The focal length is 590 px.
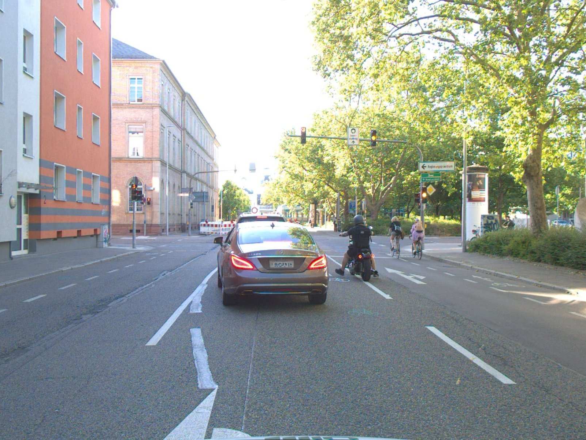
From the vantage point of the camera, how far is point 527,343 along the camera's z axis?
25.3 feet

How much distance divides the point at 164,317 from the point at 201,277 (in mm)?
6135

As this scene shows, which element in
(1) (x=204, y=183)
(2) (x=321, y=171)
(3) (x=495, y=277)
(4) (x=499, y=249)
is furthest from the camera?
(1) (x=204, y=183)

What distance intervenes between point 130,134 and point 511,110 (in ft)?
114

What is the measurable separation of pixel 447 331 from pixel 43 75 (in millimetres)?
18759

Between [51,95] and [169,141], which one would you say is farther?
[169,141]

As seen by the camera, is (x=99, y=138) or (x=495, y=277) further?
(x=99, y=138)

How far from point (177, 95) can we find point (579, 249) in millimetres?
45979

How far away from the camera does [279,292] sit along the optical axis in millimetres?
9559

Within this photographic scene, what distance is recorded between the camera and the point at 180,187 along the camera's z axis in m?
59.4

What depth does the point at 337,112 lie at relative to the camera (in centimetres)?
5441

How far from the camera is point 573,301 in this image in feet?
38.5

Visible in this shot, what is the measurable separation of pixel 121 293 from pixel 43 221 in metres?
11.0

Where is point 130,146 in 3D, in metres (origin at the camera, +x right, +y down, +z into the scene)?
(-13.35, -5.76, 48.19)

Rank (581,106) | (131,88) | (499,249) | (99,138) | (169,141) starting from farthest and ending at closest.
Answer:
(169,141) → (131,88) → (99,138) → (499,249) → (581,106)

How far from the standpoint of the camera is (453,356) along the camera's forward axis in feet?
22.5

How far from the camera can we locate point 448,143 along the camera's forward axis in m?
53.0

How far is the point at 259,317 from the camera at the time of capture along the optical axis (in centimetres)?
924

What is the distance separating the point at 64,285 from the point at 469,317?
364 inches

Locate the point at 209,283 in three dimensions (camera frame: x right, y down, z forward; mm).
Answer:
(-1984, 1431, 13951)

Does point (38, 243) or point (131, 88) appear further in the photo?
point (131, 88)

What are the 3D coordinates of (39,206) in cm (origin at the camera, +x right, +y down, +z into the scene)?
(-938, -47, 2170)

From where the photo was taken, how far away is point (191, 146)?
2568 inches
